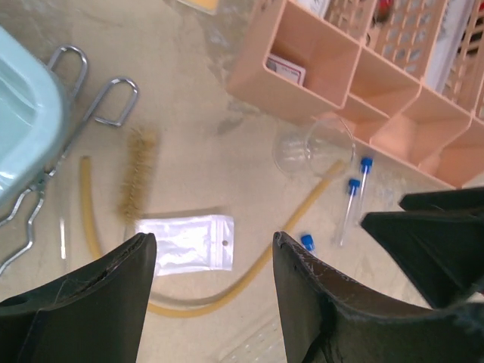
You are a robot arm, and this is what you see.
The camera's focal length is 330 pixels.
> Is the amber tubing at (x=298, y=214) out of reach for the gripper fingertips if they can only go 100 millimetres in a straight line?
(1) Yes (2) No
(1)
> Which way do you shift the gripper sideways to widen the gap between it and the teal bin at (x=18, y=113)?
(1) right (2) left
(1)
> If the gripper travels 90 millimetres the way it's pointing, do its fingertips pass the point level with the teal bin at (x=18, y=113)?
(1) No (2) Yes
(1)
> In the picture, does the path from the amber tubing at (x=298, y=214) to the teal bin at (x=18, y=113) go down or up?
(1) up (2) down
(1)
